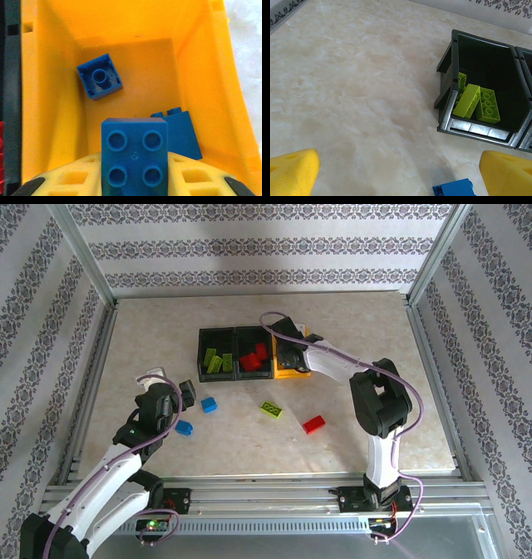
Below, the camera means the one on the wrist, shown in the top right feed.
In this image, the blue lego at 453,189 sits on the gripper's right.
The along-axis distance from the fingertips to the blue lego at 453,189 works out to 0.055 m.
